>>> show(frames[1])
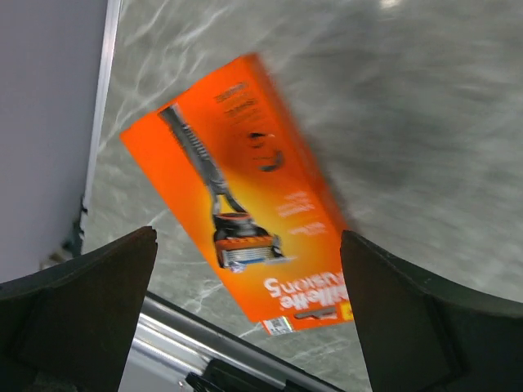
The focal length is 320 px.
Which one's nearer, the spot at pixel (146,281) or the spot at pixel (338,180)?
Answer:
The spot at pixel (146,281).
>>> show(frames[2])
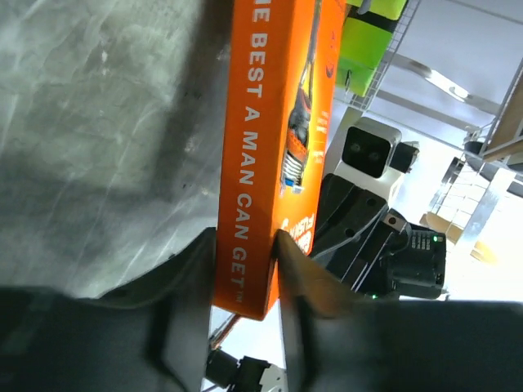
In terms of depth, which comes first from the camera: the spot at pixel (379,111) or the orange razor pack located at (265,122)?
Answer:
The orange razor pack located at (265,122).
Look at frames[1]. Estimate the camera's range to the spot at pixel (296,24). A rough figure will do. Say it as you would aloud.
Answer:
Seventeen centimetres.
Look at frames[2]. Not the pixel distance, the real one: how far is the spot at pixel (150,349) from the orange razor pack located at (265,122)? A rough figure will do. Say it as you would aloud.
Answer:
Nine centimetres.
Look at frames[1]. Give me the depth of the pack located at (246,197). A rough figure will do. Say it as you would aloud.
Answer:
Twenty centimetres.
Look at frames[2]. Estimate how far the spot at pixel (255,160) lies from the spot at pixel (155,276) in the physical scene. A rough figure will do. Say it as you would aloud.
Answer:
Six centimetres.
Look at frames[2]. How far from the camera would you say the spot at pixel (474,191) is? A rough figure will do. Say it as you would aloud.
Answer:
Seventy centimetres.
